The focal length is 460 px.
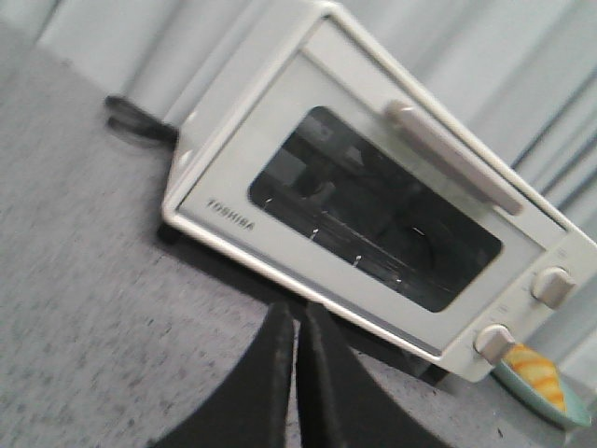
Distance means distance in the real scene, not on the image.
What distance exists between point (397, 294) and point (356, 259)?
0.178 ft

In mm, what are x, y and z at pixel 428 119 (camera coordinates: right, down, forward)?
(93, -62, 333)

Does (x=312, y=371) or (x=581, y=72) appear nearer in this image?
(x=312, y=371)

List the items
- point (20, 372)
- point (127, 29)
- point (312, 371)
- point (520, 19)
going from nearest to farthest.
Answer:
point (312, 371) < point (20, 372) < point (127, 29) < point (520, 19)

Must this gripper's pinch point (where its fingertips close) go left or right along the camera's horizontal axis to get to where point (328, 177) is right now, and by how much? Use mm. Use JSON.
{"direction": "right", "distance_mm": 24}

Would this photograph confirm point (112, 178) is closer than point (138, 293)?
No

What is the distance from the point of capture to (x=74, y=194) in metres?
0.343

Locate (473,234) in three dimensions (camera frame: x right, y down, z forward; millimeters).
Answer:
(148, 25, 392)

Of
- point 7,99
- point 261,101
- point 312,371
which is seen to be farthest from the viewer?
point 7,99

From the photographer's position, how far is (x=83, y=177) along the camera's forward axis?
0.371 meters

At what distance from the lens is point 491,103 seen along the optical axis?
0.649 metres

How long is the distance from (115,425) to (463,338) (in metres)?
0.326

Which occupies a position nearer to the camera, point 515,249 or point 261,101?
point 261,101

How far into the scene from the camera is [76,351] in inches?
9.08

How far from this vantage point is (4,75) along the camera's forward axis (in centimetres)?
42.5

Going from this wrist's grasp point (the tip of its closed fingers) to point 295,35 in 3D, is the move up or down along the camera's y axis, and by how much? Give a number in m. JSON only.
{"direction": "up", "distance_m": 0.146}

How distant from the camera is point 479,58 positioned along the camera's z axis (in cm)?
63.0

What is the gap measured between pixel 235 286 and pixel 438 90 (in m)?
0.429

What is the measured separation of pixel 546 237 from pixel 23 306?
0.389 meters

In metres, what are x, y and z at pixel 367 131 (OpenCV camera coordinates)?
(0.051, -0.055, 0.340)

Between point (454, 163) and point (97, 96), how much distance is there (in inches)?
16.17

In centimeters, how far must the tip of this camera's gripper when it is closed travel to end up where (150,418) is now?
14.9

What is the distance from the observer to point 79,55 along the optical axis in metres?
0.560

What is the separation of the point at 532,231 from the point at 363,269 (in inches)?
5.77

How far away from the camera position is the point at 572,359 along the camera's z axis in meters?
0.938

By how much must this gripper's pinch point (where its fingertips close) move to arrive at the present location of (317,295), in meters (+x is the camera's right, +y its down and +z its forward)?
(0.016, 0.042, 0.270)

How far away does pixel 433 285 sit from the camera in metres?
0.411
